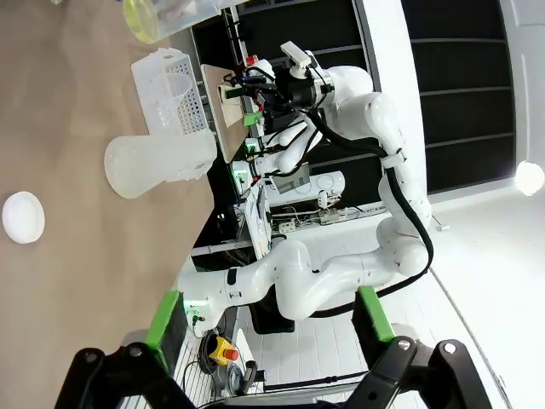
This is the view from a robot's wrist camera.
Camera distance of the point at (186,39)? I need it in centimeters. Approx. 397.6 centimeters
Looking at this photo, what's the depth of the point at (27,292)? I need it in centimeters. Approx. 23.5 centimeters
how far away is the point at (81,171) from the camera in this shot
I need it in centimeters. Approx. 36.4 centimeters
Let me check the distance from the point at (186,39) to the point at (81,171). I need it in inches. Approx. 176.7 inches
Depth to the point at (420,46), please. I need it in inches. Approx. 148.5 inches
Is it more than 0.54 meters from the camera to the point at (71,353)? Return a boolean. False
